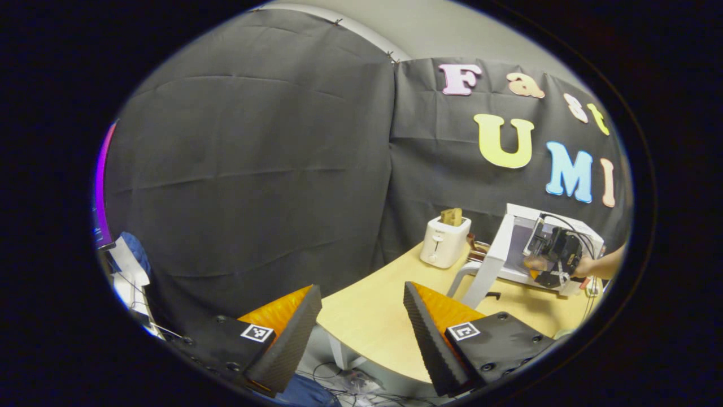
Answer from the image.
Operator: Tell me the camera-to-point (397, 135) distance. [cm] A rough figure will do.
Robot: 102 cm
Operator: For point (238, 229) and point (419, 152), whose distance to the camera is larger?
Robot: point (419, 152)
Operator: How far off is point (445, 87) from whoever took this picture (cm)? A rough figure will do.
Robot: 79 cm
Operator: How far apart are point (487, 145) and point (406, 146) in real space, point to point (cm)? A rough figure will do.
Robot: 49 cm
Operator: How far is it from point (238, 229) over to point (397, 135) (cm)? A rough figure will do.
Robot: 102 cm
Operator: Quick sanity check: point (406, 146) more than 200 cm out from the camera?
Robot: no
